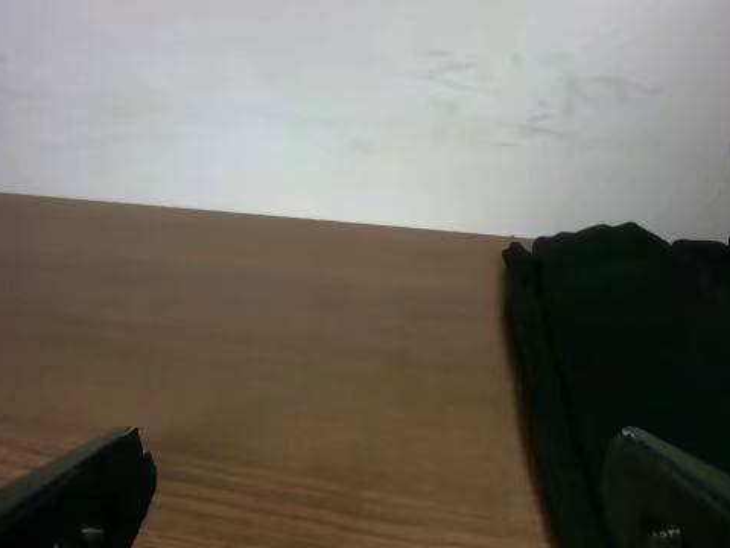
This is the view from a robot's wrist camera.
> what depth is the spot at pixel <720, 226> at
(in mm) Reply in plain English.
The spot at pixel <720, 226> has a depth from the camera of 579 millimeters.
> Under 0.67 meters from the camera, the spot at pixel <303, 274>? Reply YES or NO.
YES.
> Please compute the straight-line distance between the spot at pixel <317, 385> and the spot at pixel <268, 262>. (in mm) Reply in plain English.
From the spot at pixel <317, 385> to the spot at pixel <268, 262> it is 205 millimeters.
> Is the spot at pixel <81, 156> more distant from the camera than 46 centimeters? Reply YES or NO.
YES.
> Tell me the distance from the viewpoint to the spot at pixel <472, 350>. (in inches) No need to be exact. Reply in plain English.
The camera sees the spot at pixel <472, 350> at a depth of 16 inches.
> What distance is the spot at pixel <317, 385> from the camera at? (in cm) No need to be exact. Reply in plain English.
The spot at pixel <317, 385> sits 36 centimeters from the camera.
